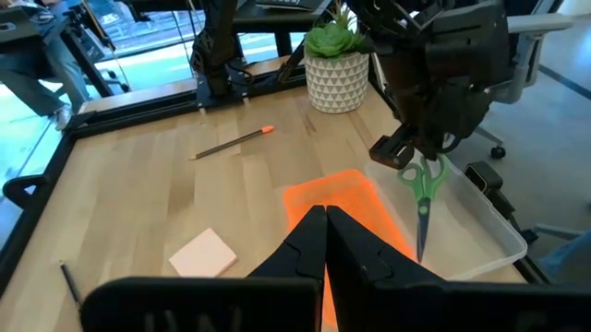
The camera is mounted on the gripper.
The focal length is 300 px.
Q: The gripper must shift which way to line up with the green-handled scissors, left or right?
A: Right
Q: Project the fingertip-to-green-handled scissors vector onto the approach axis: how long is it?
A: ~31.5 cm
